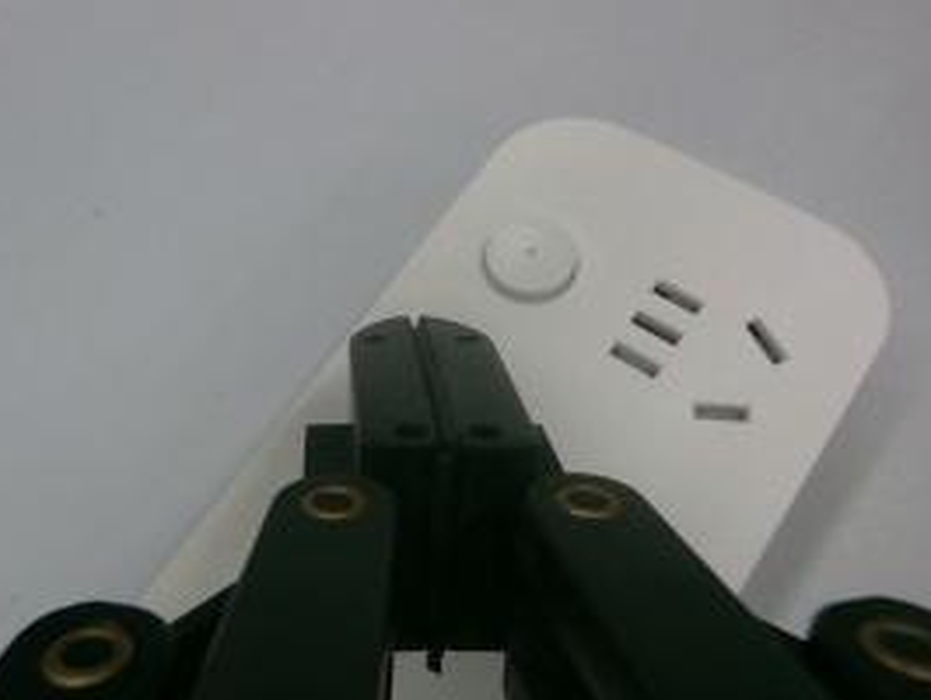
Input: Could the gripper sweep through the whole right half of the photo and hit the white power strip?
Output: Yes.
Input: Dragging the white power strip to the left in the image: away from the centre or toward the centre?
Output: Toward the centre.
